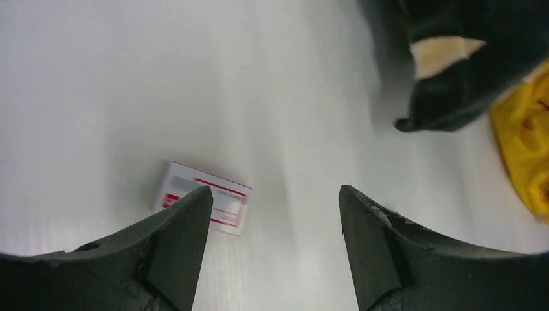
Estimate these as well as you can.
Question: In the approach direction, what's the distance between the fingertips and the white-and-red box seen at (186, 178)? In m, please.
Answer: 0.04 m

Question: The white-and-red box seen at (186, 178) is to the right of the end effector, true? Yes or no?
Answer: No

